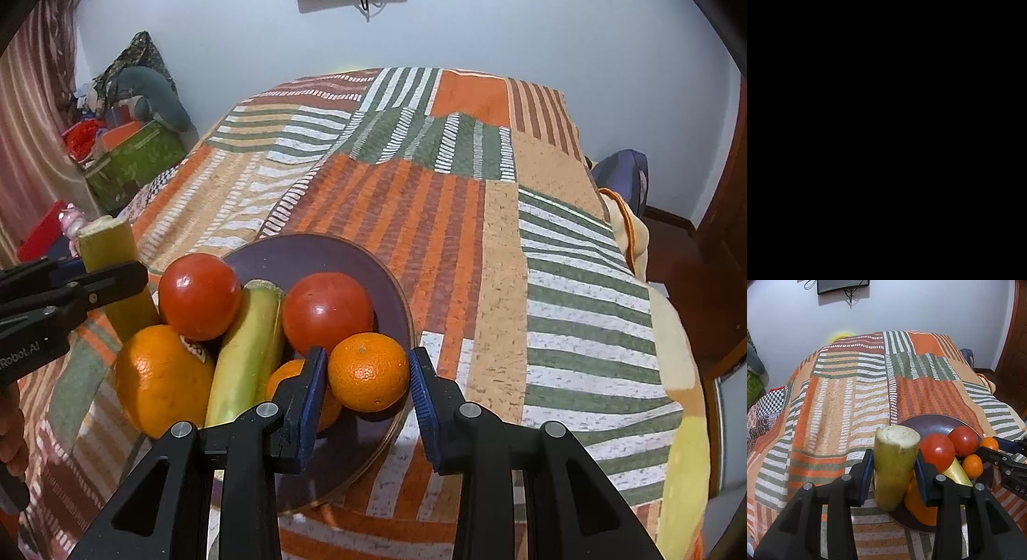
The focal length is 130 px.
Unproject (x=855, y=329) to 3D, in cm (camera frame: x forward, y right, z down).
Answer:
(91.8, -27.8, -76.3)

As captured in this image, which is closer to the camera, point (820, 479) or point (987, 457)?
point (987, 457)

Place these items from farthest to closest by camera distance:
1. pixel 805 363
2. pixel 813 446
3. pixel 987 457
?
1. pixel 805 363
2. pixel 813 446
3. pixel 987 457

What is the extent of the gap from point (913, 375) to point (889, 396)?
0.110 m

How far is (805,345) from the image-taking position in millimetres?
872

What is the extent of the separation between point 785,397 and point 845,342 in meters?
0.285

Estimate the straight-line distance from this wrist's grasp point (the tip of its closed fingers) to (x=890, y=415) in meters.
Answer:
0.118

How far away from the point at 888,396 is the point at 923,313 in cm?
116.1

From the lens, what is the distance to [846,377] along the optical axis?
1.002 feet

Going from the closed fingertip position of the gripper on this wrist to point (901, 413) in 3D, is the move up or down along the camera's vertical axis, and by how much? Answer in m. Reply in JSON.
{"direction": "up", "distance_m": 0.047}

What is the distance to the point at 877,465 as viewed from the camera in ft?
0.335

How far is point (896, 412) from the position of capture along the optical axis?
253 mm

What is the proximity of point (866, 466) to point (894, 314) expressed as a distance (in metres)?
1.224

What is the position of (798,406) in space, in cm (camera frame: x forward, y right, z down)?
(22.4, -18.0, -2.7)

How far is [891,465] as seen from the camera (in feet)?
0.302

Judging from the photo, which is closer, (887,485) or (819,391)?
(887,485)

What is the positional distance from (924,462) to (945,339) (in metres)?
0.601

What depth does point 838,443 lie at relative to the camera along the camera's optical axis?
225 mm

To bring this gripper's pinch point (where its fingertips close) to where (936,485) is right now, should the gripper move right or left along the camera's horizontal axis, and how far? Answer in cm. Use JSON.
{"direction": "right", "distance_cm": 2.1}

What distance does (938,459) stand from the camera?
0.125m

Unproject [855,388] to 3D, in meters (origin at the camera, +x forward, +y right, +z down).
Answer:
(0.294, -0.074, -0.073)

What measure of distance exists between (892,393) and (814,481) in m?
0.226

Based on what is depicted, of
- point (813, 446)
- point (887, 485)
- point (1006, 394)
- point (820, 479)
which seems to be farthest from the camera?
point (1006, 394)

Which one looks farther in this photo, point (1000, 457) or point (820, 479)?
point (820, 479)

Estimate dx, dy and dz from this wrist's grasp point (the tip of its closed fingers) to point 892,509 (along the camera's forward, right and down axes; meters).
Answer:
(0.007, -0.003, 0.077)

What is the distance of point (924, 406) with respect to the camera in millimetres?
265

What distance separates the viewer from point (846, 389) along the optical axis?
29.0 centimetres
